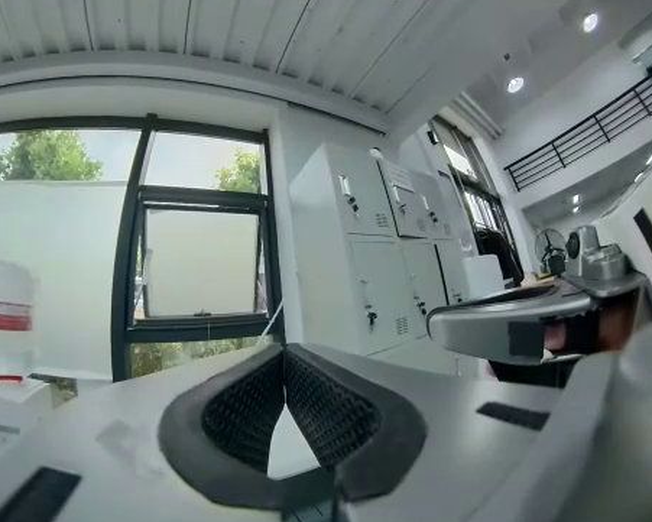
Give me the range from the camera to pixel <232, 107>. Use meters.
Approximately 1.274 m
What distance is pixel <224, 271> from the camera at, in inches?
Approximately 52.0 in
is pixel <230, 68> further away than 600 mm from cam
Yes
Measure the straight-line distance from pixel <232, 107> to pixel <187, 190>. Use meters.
Approximately 0.727 m
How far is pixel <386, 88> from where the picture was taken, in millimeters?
Approximately 1715 mm
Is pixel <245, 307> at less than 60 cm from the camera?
No
